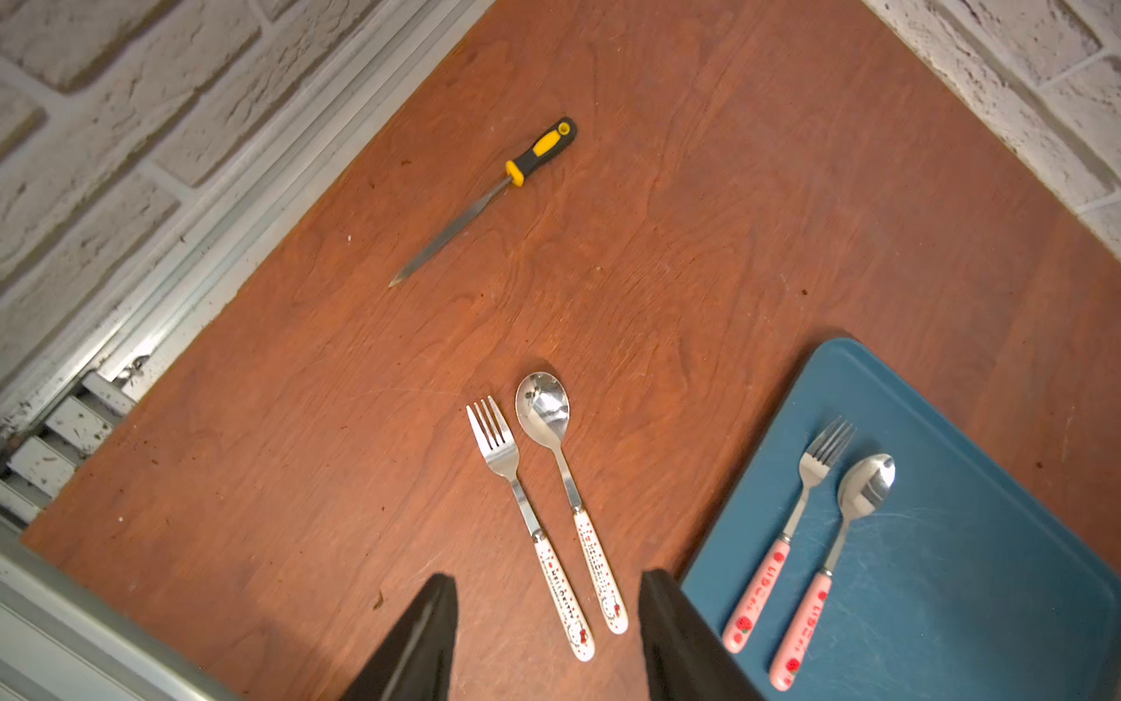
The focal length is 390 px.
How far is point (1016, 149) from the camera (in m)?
0.393
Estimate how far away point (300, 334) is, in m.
0.266
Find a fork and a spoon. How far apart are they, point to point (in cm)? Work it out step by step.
Fork: pixel (488, 424), depth ~ 27.9 cm
Spoon: pixel (543, 400), depth ~ 27.0 cm
Offset across the image ~ 4.3 cm
Depth offset = 27.9 - 27.0 = 0.9 cm
Straight-line distance = sqrt(offset across the image**2 + depth offset**2) = sqrt(4.3**2 + 0.9**2) = 4.4 cm
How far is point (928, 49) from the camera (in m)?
0.388
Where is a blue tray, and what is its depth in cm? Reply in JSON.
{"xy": [971, 607], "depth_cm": 33.0}
